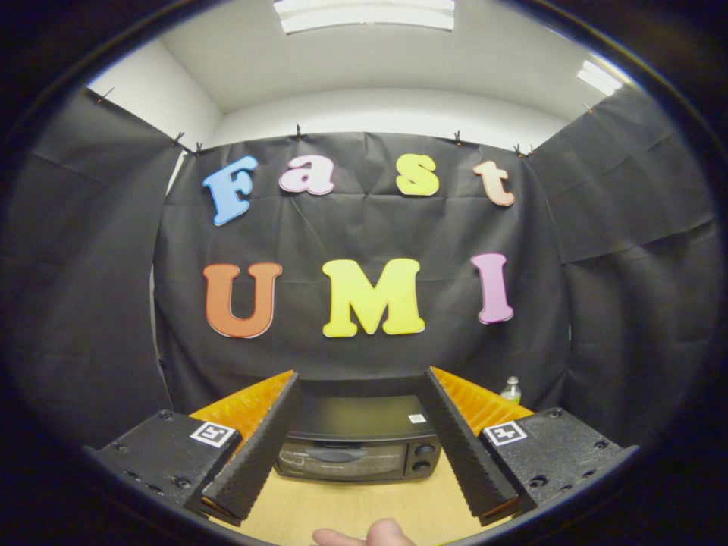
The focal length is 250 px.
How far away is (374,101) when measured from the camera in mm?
1318

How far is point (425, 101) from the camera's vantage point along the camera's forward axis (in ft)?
4.355

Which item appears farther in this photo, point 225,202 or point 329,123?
point 329,123

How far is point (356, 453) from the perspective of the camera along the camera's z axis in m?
0.321

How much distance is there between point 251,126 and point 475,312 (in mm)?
1800

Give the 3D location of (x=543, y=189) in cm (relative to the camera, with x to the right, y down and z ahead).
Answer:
(96.4, -52.7, 101.0)

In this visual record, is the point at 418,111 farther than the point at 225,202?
Yes

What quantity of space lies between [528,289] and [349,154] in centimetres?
106.5

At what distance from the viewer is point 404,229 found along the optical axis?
3.132 feet

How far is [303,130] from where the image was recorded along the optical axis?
1158 mm

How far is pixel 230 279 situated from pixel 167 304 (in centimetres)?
31.2

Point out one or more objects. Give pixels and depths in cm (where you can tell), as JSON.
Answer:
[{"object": "black toaster oven", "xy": [357, 448], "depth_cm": 32.6}, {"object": "wooden table", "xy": [357, 508]}, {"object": "green label", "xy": [513, 390], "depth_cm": 49.8}]

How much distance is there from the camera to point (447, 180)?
105.1cm

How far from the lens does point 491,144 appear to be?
1.174m

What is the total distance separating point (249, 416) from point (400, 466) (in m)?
0.424

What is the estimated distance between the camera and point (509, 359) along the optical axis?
79.9 cm

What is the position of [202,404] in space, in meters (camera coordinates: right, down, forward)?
(-0.640, 0.584, 0.685)

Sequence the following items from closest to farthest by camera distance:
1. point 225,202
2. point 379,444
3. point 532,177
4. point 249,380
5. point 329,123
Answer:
point 379,444 < point 249,380 < point 225,202 < point 532,177 < point 329,123
